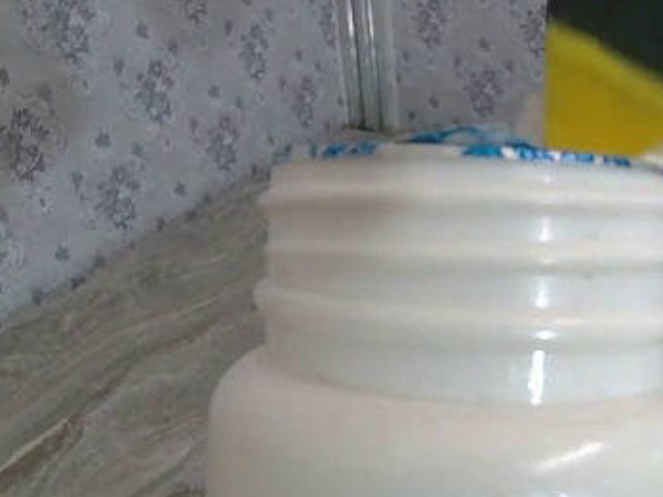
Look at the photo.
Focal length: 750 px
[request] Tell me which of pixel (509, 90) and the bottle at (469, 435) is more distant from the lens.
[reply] pixel (509, 90)
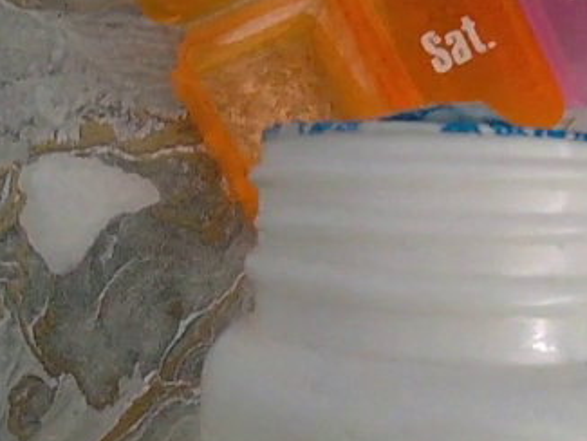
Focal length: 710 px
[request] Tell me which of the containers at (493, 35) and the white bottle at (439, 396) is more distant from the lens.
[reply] the containers
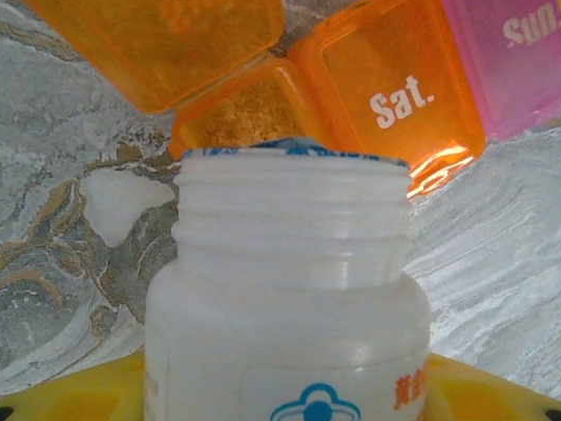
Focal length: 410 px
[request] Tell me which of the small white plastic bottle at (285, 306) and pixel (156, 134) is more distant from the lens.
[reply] pixel (156, 134)
